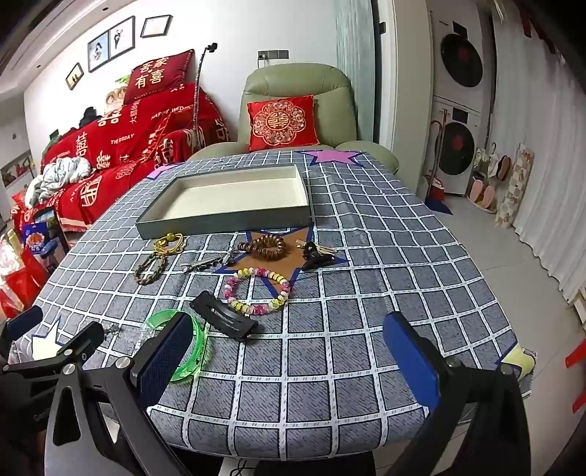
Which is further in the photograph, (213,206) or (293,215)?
(213,206)

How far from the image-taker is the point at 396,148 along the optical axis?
3.943 feet

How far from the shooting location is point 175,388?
0.514 feet

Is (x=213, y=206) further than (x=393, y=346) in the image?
Yes

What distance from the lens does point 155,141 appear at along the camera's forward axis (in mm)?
1093

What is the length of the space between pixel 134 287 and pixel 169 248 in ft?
0.277

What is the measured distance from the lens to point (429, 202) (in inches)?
58.87

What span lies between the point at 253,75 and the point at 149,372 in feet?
5.752

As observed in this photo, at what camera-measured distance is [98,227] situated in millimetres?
392

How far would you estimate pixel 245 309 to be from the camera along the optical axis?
0.728 ft

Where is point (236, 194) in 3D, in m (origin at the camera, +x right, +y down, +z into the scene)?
(-0.103, -0.112, 0.441)

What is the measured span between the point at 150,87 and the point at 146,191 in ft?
5.223

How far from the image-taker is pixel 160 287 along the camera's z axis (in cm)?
25.4

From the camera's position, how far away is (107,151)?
1431 millimetres

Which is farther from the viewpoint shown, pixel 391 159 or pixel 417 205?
pixel 391 159

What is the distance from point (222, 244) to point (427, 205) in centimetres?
174.1

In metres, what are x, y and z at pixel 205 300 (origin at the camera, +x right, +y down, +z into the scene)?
(-0.089, 0.055, 0.231)
